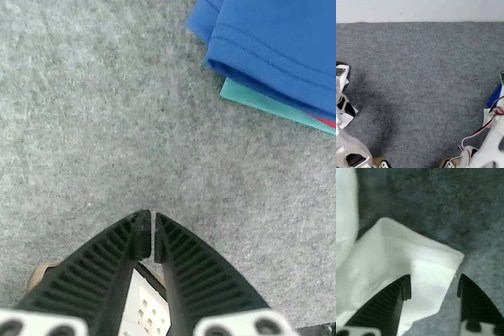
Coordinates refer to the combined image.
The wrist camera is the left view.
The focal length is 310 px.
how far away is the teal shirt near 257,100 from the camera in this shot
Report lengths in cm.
Somewhere near 20.1 centimeters.
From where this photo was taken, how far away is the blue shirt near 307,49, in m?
The depth is 0.156 meters.
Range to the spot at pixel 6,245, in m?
Close to 0.239 meters.
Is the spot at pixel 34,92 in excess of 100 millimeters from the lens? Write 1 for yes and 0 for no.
1
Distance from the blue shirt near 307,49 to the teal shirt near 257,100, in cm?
Just about 4.9 centimeters.
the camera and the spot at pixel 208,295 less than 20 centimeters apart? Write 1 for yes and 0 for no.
1
